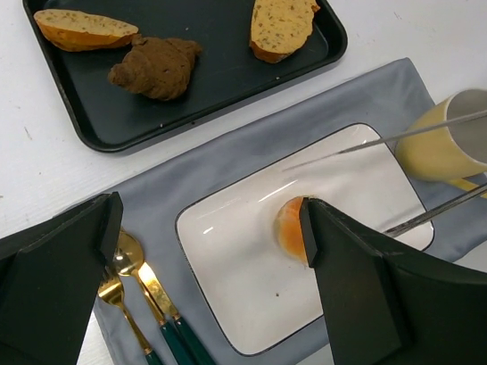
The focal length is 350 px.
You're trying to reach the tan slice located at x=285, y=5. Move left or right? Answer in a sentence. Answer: The lateral correction needed for the tan slice located at x=285, y=5 is to the right.
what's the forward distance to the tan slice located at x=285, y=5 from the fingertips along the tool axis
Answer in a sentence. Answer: Depth-wise, along the approach, the tan slice located at x=285, y=5 lies in front of the fingers by 35 cm.
